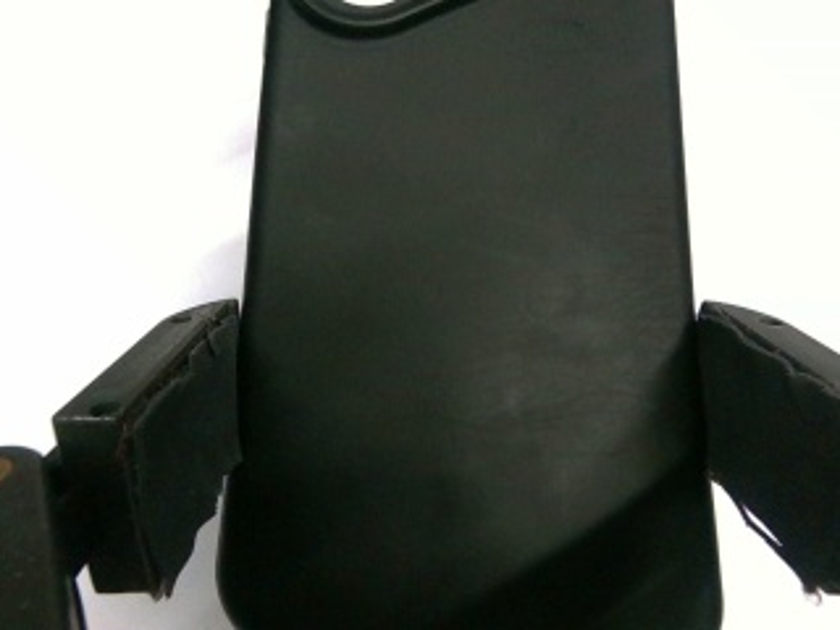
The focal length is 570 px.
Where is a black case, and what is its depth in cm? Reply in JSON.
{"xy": [471, 486], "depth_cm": 9.1}
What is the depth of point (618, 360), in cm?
9.4
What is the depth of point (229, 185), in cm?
18.7
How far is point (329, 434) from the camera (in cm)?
9.4
